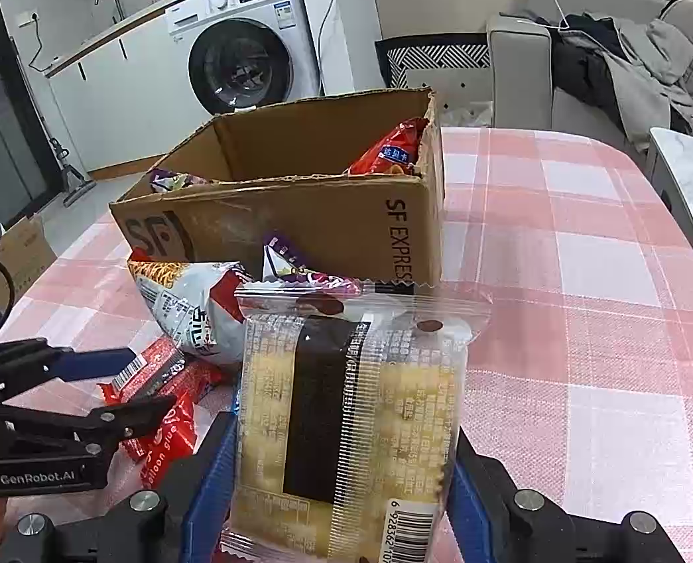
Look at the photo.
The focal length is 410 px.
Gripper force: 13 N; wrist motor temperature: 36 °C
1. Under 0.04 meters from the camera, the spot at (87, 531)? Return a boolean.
False
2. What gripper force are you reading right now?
It's 13 N.
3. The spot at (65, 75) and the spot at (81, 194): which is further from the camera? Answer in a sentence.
Between the spot at (81, 194) and the spot at (65, 75), the one that lies farther from the camera is the spot at (81, 194).
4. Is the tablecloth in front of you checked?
Yes, it's checked.
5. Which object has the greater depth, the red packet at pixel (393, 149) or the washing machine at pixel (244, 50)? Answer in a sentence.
Depth comparison of the red packet at pixel (393, 149) and the washing machine at pixel (244, 50): the farther is the washing machine.
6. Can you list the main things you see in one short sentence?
I see several snack packets, a cardboard box, a checked tablecloth, a washing machine, a sofa with clothes on it, and gripper parts.
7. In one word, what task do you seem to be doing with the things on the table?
Packing
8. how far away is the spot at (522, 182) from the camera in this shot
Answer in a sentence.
The camera is separated from the spot at (522, 182) by 0.44 meters.
